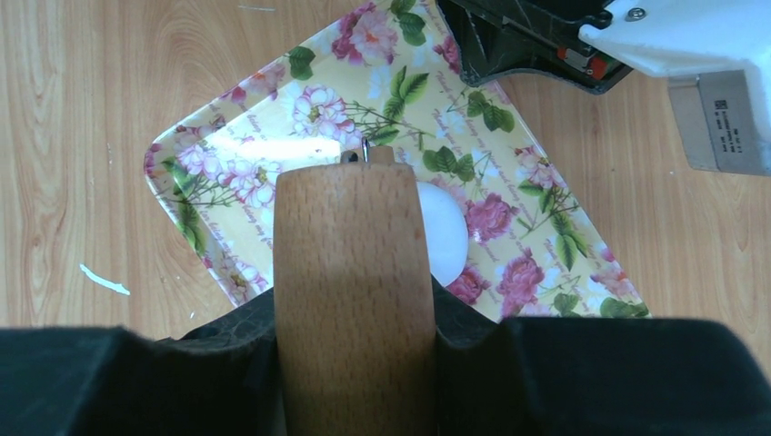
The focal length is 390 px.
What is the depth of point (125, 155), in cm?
23.9
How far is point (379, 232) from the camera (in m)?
0.078
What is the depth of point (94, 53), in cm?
23.8
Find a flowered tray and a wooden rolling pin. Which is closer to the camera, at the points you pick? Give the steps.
Flowered tray: pixel (367, 84), depth ≈ 25.5 cm
Wooden rolling pin: pixel (355, 302), depth ≈ 7.5 cm
Depths: 7.5 < 25.5
Answer: wooden rolling pin
